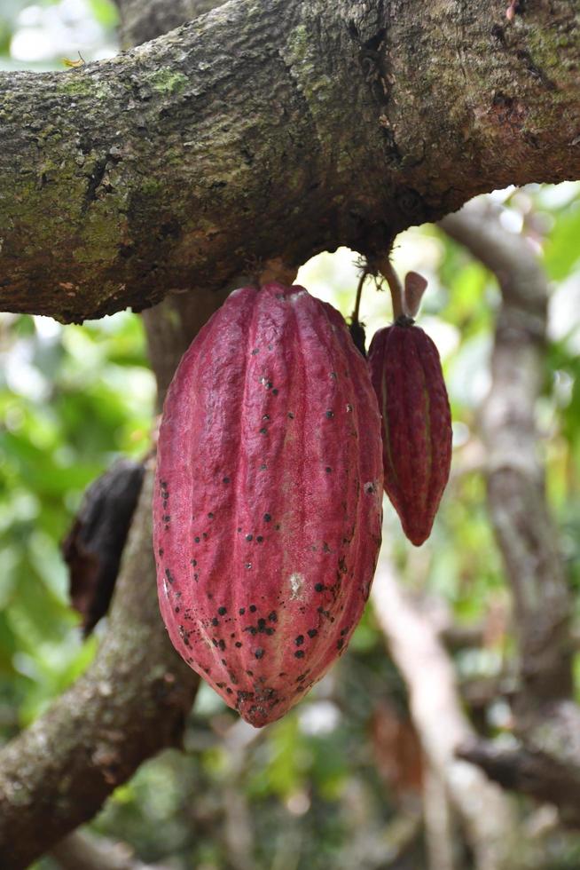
Question: Of the large red cacao pod located at (267, 496) and the pod stem located at (393, 286), which has the smaller depth?
Answer: the large red cacao pod

Question: size check: the pod stem located at (393, 286) or the large red cacao pod located at (267, 496), which wins?
Answer: the large red cacao pod

Question: I need the width of the pod stem located at (393, 286).
Answer: about 0.6cm

Question: the large red cacao pod located at (267, 496), width
Answer: about 8.7cm

